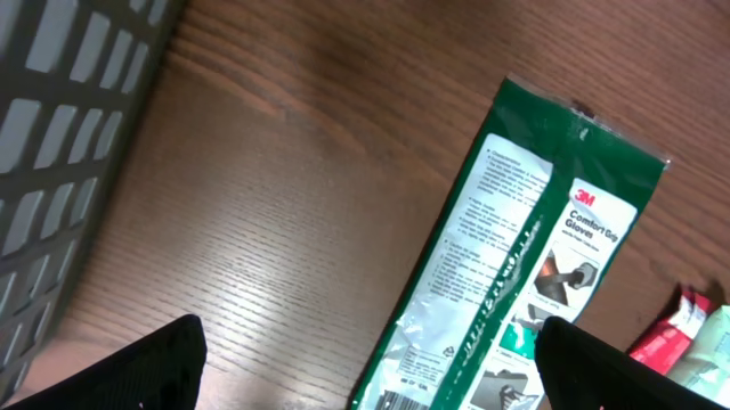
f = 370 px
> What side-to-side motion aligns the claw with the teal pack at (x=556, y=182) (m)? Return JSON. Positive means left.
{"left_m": -0.131}
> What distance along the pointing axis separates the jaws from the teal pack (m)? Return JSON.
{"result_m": 0.166}
